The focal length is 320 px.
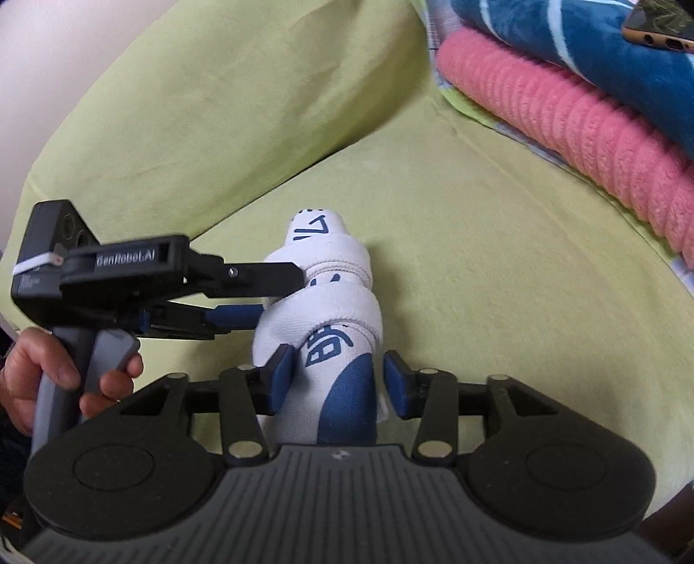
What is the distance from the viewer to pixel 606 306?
0.165m

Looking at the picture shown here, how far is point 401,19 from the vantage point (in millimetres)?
400

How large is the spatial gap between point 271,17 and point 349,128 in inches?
9.95

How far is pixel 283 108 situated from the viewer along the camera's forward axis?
0.499m

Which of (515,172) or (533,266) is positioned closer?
(533,266)

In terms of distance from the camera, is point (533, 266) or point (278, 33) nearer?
point (533, 266)

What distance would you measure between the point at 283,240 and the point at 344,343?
0.280 m

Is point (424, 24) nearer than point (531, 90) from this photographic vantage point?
No

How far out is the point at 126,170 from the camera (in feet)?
1.813

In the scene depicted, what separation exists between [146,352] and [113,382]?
29.0cm

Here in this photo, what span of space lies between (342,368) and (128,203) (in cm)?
69.2

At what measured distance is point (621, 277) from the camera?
17.0 cm

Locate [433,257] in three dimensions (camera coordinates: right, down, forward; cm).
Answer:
(7.8, -2.1, 26.3)

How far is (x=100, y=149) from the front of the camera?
1.703 ft

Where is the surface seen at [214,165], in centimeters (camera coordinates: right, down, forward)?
(-23.2, -21.8, 55.6)

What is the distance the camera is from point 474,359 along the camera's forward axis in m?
0.188

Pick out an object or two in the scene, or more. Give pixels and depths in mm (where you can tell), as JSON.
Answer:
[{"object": "phone", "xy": [659, 21]}, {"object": "bag", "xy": [329, 303], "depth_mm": 152}]

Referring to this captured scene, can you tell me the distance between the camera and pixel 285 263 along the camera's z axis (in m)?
0.169
